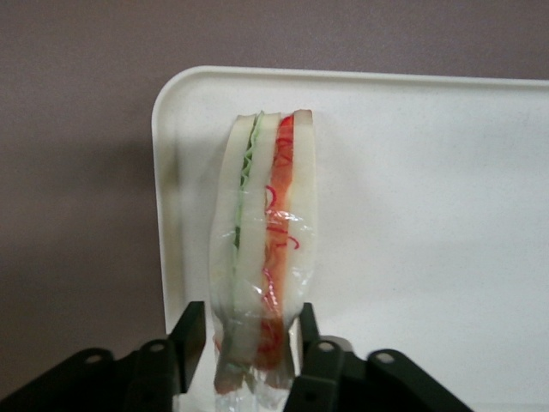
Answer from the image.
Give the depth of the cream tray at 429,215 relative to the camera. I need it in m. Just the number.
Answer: 0.227
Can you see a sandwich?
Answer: yes
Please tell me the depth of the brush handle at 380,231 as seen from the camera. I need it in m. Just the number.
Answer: not in frame
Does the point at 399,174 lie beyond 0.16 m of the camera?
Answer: yes
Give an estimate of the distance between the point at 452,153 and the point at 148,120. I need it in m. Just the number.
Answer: 0.196
